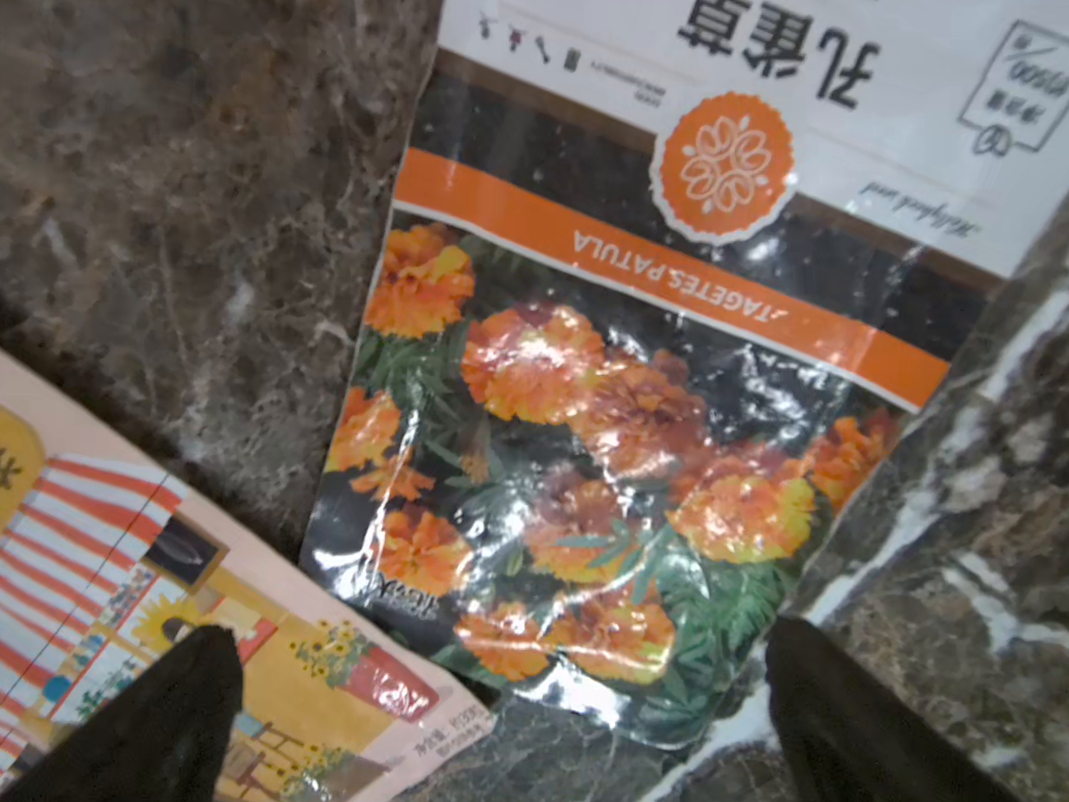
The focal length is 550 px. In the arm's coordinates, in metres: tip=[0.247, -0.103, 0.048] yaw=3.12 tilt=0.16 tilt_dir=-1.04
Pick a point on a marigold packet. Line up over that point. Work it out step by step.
Marigold packet: pixel (775, 99)
Where the gripper would land: (517, 510)
Offset right in the picture ≈ 0.044 m
Offset up in the picture ≈ 0.085 m
Picture right, in the arm's axes = (cos(yaw), sin(yaw)) = (cos(3.12), sin(3.12)) = (-1.000, 0.022)
Picture up, in the arm's axes = (-sin(yaw), cos(yaw)) = (-0.022, -1.000)
Move = offset right * picture right + offset up * picture up = 0.044 * (-1.000, 0.022) + 0.085 * (-0.022, -1.000) = (-0.046, -0.084) m
Target = tip + move = (0.247, -0.103) + (-0.046, -0.084) = (0.201, -0.187) m
Distance to move = sqrt((-0.046)^2 + (-0.084)^2) = 0.096 m
Lined up to begin with (within 0.02 m)? 0.096 >= 0.02, so no
